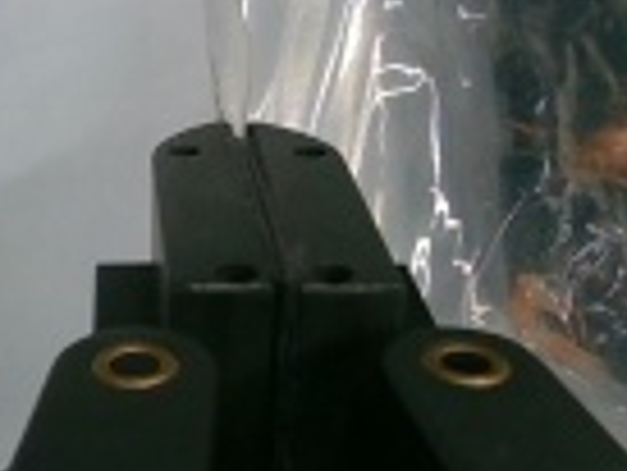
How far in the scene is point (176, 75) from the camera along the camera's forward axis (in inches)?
5.65

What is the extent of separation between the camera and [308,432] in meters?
0.086

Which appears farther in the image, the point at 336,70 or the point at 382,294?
the point at 336,70

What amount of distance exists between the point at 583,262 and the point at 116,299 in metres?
0.075

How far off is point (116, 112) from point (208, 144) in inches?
1.01

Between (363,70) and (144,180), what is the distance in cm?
3.9

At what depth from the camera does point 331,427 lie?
8.6 cm

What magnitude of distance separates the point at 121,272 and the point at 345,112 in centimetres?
6.1

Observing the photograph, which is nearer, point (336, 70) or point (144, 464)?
point (144, 464)

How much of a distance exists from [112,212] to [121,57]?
0.085 feet

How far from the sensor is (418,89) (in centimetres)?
15.0

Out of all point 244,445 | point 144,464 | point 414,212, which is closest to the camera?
point 144,464

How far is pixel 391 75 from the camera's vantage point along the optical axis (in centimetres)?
15.1

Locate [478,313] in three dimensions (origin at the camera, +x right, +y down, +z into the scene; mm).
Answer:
(21, 10, 133)

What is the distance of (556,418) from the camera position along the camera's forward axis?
7.3 cm

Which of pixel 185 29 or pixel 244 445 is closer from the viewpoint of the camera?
pixel 244 445

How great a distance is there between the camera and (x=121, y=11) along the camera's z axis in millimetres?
145

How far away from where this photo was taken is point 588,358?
5.44 inches

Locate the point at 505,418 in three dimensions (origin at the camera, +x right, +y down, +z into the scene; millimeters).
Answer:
(13, 13, 73)

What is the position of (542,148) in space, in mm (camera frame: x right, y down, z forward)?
(32, -12, 149)

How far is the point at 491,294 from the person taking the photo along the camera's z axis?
134mm

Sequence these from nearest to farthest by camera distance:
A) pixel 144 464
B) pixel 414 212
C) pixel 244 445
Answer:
1. pixel 144 464
2. pixel 244 445
3. pixel 414 212
